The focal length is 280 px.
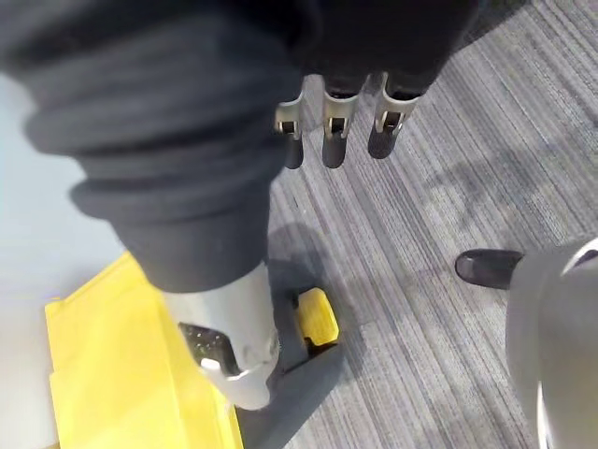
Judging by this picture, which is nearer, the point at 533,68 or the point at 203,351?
the point at 203,351

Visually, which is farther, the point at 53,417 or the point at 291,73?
the point at 53,417

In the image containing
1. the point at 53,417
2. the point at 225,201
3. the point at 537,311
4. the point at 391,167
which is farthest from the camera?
the point at 391,167

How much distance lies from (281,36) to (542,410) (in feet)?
0.70

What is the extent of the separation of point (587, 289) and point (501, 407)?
1.549ft

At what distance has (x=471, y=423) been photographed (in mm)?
499

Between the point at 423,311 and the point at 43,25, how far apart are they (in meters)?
0.62

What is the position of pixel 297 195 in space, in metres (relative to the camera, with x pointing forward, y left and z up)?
(0.727, -0.013, 0.103)

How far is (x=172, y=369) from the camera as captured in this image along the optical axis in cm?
28.9

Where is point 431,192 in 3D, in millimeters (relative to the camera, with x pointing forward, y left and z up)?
(581, -285, 88)

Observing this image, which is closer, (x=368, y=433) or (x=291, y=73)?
(x=291, y=73)

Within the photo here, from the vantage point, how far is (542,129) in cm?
51.6

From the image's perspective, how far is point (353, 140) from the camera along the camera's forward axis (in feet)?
2.21

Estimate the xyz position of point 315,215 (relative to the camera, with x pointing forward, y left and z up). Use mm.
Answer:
(693, -56, 47)

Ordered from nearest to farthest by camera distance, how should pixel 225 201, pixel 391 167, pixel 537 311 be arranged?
pixel 225 201 < pixel 537 311 < pixel 391 167

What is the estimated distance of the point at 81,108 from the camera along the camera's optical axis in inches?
1.47

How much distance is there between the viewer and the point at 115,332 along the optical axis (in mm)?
335

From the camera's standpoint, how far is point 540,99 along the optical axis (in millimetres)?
524

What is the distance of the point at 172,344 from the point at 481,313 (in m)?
0.52

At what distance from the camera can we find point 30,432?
41.1cm

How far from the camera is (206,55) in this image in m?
0.04

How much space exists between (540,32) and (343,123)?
2.314ft

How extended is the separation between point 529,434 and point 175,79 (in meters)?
0.69
